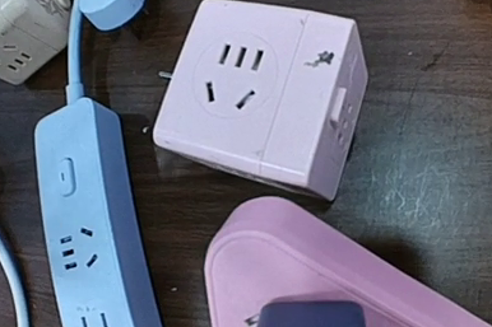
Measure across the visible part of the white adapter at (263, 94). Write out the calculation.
Actual size: about 5.8 cm
Opposite edges: (241, 174), (288, 9)
Size in the image = sqrt((288 - 241)^2 + (174 - 9)^2) = 172 px
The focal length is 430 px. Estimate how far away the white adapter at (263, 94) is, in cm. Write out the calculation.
Depth = focal length * actual size / size in the image = 430 * 5.8 / 172 = 14.5 cm
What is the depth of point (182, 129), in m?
0.143
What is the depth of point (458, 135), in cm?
18.0
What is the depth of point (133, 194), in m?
0.210
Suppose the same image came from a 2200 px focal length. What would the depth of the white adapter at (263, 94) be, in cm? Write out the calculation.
Depth = focal length * actual size / size in the image = 2200 * 5.8 / 172 = 74.2 cm
